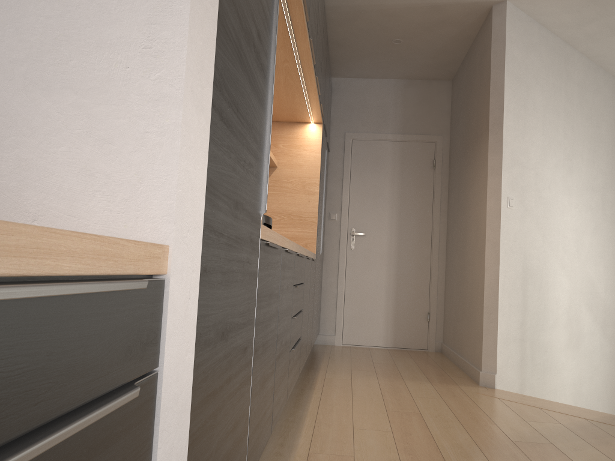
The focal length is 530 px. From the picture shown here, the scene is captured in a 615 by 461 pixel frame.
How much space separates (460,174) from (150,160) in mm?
4242

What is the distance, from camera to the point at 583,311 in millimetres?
4478

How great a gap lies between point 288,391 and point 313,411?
1.04 feet

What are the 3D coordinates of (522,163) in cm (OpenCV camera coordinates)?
(155, -48, 385)

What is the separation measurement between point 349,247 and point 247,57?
13.7 feet

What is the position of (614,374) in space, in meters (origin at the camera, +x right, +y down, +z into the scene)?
(2.81, 1.32, 4.88)

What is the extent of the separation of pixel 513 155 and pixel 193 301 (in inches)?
134

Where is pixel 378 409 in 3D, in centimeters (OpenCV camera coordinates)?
(38, 96, 285)

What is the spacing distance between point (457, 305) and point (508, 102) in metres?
1.74

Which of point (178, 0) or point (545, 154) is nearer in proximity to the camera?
point (178, 0)

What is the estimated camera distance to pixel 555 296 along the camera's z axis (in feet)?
13.6

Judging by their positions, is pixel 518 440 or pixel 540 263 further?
pixel 540 263

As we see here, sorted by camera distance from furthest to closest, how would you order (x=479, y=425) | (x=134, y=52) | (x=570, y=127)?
(x=570, y=127) > (x=479, y=425) > (x=134, y=52)

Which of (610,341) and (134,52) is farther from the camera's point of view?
(610,341)

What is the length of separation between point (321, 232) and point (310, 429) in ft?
7.82

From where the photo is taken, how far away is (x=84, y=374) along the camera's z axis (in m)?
0.52

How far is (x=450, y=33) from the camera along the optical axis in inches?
170

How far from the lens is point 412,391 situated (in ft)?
11.0

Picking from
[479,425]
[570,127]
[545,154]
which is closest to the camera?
[479,425]

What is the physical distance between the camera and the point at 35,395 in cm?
44

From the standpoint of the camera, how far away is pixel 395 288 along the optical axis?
5.23 metres

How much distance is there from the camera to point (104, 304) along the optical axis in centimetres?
56

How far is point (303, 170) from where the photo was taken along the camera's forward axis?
4149mm
